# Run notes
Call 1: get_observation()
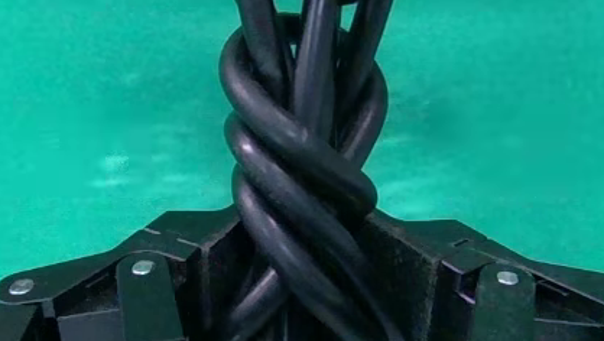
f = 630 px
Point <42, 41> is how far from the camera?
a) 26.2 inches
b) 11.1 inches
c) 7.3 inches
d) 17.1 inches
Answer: b
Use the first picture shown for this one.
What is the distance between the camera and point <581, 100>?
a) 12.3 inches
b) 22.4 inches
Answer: a
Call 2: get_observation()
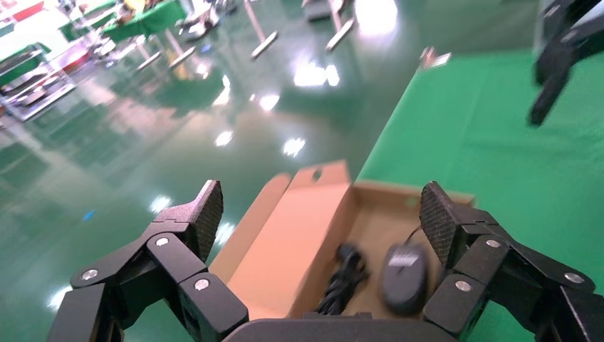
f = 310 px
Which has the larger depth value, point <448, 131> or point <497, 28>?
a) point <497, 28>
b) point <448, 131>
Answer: a
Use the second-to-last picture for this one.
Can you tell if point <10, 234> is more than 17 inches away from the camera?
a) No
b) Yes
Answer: a
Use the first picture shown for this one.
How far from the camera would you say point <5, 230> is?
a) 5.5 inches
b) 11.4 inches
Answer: b
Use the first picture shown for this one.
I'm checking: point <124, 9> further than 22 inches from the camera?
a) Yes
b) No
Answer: b
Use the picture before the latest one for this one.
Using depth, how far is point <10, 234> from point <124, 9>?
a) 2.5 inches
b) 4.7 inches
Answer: b
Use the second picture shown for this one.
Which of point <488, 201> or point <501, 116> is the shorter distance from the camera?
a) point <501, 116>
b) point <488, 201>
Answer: b
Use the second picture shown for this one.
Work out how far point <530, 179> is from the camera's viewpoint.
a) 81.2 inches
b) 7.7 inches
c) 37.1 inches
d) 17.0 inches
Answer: d
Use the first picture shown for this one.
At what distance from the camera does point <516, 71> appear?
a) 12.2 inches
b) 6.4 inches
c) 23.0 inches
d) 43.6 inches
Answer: a
